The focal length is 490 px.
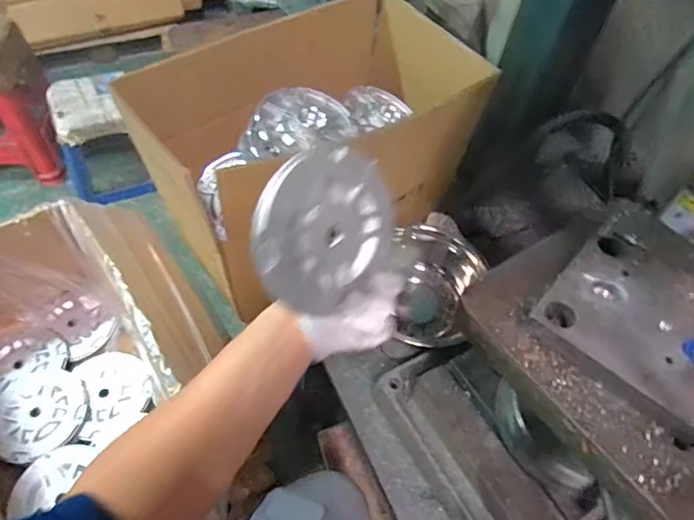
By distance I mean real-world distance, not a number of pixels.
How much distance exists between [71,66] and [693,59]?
2028mm

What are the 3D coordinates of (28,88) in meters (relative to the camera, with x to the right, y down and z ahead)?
(-1.047, -0.563, 1.595)

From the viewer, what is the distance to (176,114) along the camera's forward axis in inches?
30.03

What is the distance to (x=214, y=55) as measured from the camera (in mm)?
713

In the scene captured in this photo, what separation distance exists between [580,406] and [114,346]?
721 millimetres

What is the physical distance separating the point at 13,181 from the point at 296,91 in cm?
156.2

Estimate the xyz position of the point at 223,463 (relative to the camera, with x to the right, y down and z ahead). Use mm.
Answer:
(-98, 162, 389)

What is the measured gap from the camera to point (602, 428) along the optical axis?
0.397 meters

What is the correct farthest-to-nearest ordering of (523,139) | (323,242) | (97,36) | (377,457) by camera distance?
(97,36) > (523,139) > (377,457) > (323,242)

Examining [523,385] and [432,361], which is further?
[432,361]

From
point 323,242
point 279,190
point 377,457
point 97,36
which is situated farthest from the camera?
point 97,36

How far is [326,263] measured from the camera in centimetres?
40.7

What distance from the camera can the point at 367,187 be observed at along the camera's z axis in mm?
416

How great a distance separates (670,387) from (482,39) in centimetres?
142.7

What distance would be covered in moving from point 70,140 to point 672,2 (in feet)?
5.403

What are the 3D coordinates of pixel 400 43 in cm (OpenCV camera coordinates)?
(8.6, -34.9, 79.4)

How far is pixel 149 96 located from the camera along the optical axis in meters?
0.714

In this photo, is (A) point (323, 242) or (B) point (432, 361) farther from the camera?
(B) point (432, 361)

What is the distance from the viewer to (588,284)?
456 mm

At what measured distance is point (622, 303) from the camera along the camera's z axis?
44.2cm

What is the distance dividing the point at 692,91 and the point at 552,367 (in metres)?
0.996

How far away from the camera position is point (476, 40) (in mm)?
1572
